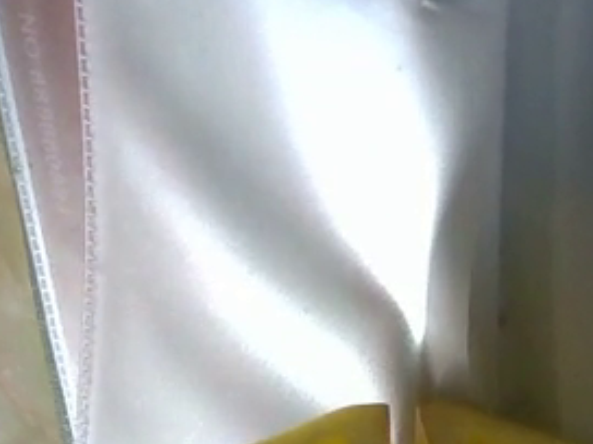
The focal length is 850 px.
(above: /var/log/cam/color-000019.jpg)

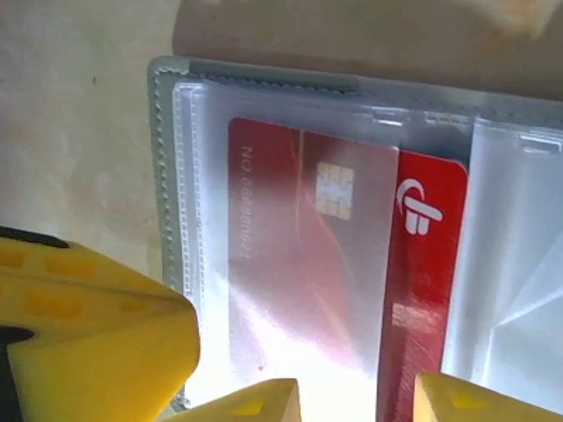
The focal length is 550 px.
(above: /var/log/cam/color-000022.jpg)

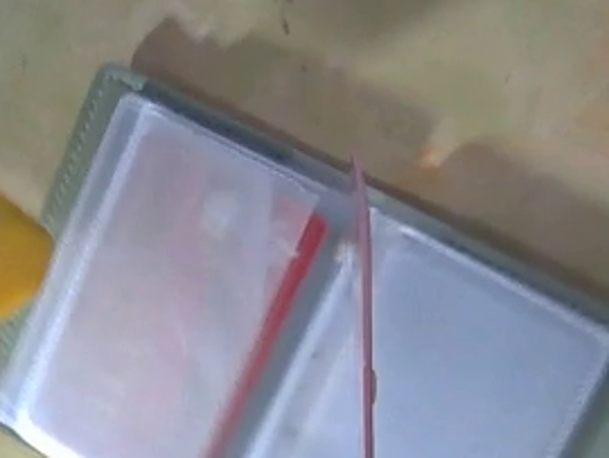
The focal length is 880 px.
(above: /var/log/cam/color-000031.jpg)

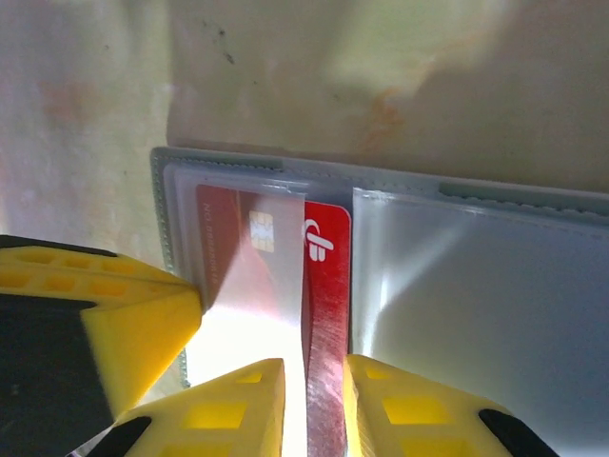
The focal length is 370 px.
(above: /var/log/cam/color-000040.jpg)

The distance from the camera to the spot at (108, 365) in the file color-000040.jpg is 10 cm.
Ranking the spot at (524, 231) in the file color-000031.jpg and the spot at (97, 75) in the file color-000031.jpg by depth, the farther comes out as the spot at (97, 75) in the file color-000031.jpg.
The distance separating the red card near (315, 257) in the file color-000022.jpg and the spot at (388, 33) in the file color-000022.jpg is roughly 5 cm.
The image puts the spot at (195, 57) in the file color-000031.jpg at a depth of 23 cm.
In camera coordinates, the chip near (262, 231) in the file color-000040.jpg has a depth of 11 cm.
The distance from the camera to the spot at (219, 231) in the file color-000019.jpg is 10 cm.
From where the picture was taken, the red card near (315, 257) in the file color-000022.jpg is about 12 cm away.
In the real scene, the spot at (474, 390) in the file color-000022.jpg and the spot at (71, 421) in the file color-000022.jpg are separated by 7 cm, point to point.
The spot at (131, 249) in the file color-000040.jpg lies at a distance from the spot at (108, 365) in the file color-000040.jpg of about 8 cm.
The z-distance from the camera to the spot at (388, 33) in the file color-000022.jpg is 10 cm.
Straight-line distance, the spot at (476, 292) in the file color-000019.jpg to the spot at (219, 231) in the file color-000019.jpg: 4 cm.
